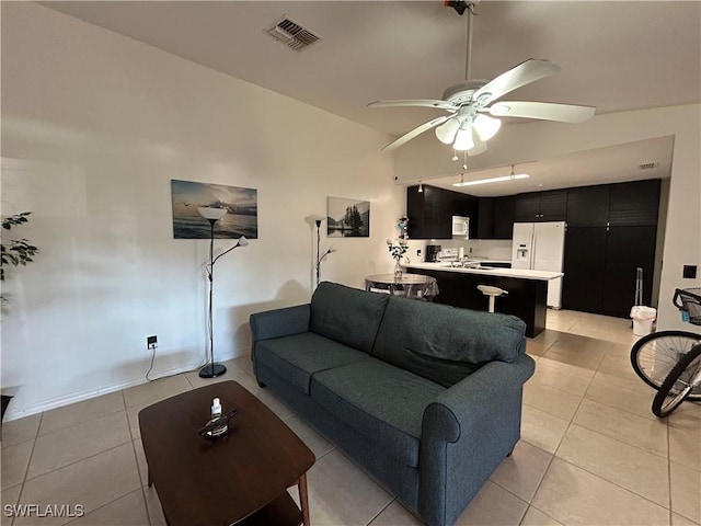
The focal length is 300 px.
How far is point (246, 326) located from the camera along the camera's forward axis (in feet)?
11.3

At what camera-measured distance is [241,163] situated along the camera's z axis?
3250mm

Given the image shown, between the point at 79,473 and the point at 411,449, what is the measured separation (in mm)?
1915

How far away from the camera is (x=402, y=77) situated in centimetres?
280

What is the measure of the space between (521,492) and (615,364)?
100 inches

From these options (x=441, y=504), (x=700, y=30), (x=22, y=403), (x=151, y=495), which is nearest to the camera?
(x=441, y=504)

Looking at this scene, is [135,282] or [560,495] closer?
[560,495]

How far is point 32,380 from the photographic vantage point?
2.29 metres

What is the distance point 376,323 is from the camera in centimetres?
238

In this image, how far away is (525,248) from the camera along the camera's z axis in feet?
19.6

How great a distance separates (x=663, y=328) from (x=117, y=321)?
4.95 metres

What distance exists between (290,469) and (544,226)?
6229mm

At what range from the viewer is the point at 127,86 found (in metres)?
2.56

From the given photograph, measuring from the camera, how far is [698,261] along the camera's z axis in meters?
2.58

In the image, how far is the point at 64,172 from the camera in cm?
232

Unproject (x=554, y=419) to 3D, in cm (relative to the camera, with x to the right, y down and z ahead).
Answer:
(156, 119, 227)

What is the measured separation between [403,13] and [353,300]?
7.02ft

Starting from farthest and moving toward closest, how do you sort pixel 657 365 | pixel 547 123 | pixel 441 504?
1. pixel 547 123
2. pixel 657 365
3. pixel 441 504

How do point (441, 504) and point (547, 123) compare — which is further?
point (547, 123)

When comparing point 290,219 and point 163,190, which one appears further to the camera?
point 290,219

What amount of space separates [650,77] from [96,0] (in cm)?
422

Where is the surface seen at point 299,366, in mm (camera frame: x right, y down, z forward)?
(-359, 729, 2100)

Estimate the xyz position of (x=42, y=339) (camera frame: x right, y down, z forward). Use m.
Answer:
(-2.39, 0.59, 2.31)
